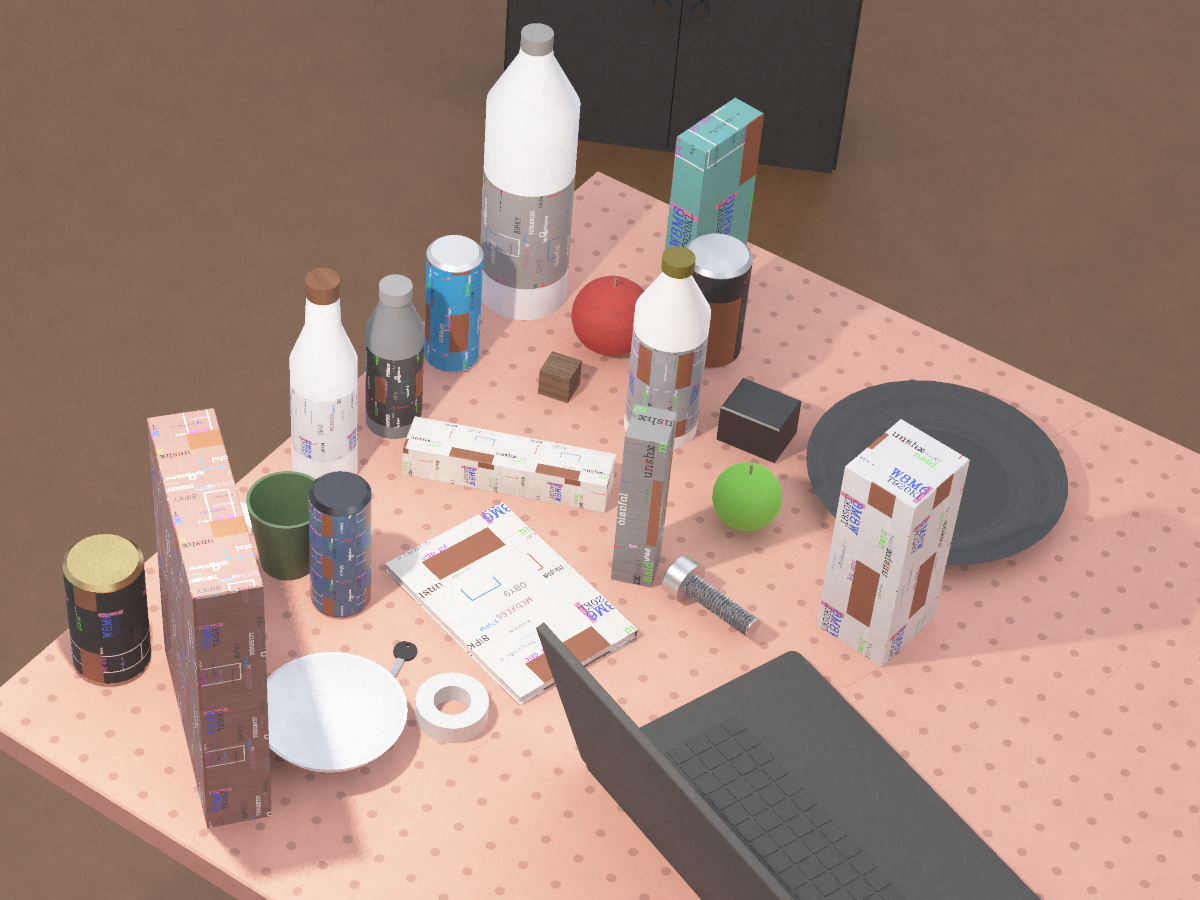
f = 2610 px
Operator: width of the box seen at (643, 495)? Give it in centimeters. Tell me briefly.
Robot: Just about 4 cm.
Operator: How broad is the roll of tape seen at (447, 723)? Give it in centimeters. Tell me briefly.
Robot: I'd say 6 cm.
